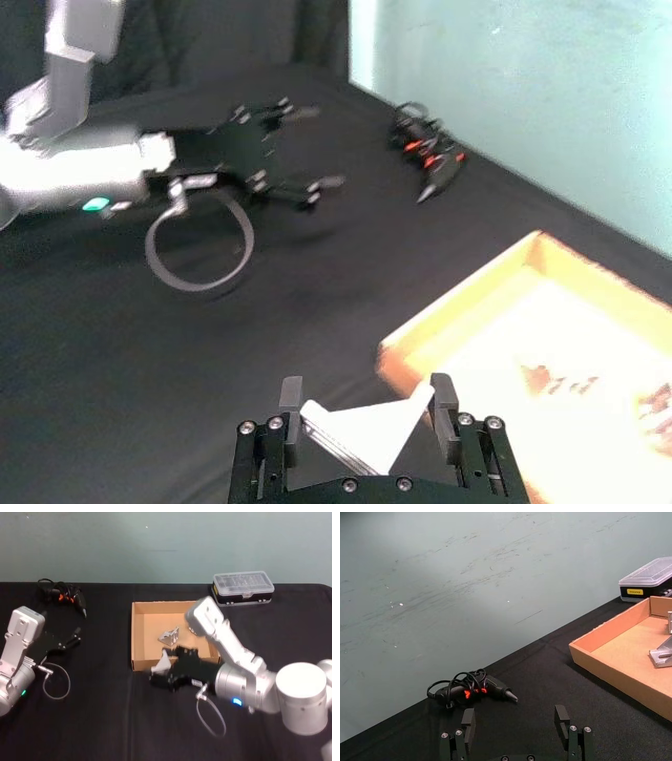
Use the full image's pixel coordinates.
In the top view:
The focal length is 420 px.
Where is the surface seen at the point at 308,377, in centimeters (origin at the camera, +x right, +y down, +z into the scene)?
(-1.9, 9.4, 31.1)

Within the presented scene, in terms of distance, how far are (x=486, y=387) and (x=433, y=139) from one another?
30.4 centimetres

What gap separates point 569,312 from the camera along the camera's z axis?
1.195ft

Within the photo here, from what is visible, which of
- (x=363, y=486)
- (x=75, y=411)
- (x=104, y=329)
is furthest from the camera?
(x=104, y=329)

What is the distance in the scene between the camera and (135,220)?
16.80 inches

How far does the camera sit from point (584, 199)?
74.8 cm

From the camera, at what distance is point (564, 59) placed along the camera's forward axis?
68.1 centimetres

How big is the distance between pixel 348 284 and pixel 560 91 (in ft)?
1.919

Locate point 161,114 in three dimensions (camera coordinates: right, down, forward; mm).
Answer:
(-261, -207, 616)

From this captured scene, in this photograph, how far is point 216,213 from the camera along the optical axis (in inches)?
17.37

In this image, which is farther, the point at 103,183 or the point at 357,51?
the point at 357,51

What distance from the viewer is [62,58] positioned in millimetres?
216

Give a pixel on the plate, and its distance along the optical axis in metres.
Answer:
(363, 433), 0.145 metres

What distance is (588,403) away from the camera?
11.89 inches

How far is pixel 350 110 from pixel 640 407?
0.514 meters

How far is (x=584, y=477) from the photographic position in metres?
0.265

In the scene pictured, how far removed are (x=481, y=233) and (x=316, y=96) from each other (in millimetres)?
372
